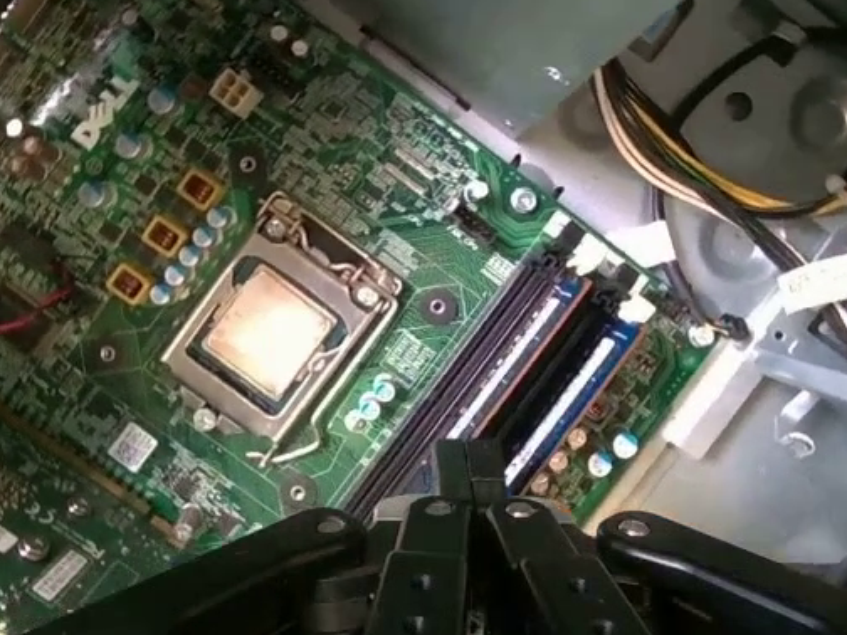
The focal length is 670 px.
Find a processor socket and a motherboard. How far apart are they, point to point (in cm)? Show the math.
Processor socket: at (303, 303), depth ≈ 20.7 cm
Motherboard: at (226, 274), depth ≈ 20.7 cm
Offset across the image ≈ 2.6 cm
Depth offset = 20.7 − 20.7 = 0.0 cm
Straight-line distance = √(offset across the image² + depth offset²) = √(2.6² + 0.0²) = 2.6 cm
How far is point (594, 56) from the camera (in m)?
0.124
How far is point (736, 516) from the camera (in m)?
0.235
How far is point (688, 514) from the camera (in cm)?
23.5
